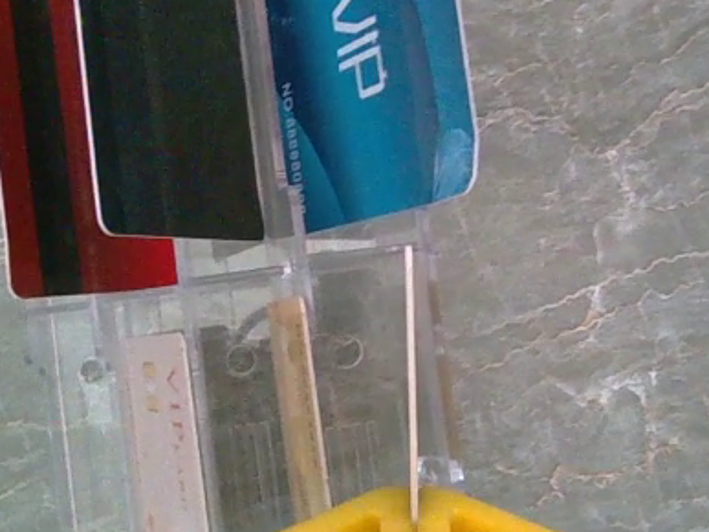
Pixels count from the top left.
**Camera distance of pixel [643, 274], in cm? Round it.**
22cm

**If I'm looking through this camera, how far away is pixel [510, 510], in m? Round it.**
0.22m

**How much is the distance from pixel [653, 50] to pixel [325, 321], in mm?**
137mm

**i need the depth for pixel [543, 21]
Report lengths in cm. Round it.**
22cm

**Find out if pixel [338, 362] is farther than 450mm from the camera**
no

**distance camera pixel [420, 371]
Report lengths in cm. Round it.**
22cm

